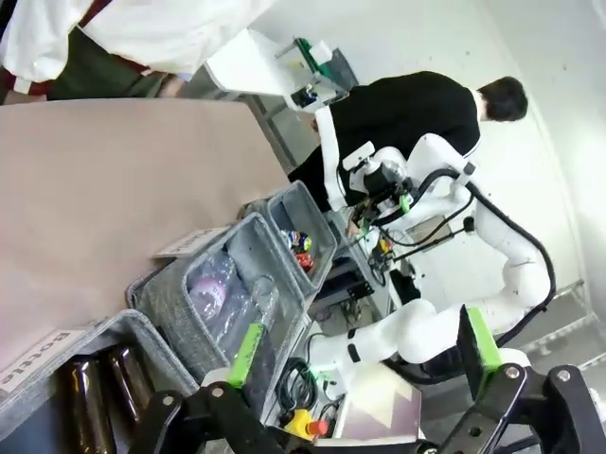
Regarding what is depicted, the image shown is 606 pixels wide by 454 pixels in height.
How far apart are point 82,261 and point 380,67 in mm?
3213

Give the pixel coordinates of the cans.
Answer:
[303,250]

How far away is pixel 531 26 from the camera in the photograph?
2197mm

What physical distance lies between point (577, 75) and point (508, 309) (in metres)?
2.729

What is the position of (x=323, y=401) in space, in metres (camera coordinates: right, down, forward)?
(0.058, 0.497, 0.923)

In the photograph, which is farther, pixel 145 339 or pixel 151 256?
pixel 151 256

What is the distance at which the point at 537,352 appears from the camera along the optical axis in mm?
2661

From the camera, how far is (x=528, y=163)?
280.7 cm

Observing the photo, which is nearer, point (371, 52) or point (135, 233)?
point (135, 233)

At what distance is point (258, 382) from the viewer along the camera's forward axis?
12.0 cm

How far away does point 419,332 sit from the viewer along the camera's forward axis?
803 mm

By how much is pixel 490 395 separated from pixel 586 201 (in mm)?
3594

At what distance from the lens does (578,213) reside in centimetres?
266.7

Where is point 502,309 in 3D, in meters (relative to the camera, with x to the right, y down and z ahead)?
(0.491, 0.192, 0.735)

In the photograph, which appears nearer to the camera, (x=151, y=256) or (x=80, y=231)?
(x=80, y=231)

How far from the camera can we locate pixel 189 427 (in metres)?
0.094

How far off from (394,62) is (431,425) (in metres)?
3.530

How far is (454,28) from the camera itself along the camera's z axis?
2.622m

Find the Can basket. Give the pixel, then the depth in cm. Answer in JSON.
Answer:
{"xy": [319, 219], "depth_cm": 96.8}
